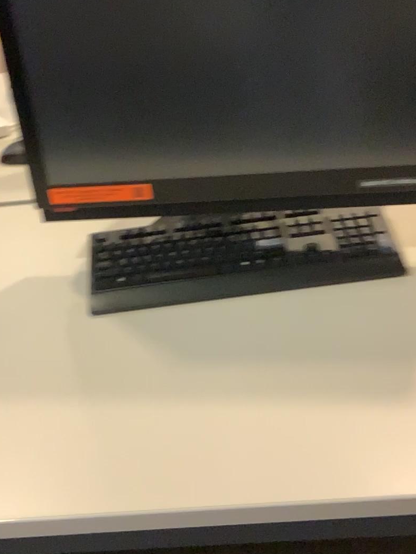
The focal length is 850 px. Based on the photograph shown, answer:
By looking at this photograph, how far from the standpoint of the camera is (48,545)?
66.7 inches

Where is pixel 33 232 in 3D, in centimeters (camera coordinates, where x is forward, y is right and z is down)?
(139, -29, -7)

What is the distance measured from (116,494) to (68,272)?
0.43 metres

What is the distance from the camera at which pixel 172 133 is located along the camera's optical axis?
1.18 m

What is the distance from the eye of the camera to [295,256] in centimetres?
123

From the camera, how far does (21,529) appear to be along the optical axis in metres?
0.94

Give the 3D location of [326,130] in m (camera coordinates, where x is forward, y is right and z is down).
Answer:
(1.15, 0.16, -0.20)

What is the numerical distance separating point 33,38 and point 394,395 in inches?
25.3

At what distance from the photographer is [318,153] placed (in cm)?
117

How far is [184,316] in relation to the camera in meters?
1.17

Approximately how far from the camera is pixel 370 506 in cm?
90

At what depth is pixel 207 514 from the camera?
923mm

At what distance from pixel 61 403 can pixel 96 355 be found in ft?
0.30

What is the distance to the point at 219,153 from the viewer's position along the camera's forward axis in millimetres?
1185

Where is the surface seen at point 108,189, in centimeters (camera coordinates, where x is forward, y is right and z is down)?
(122, -14, -13)
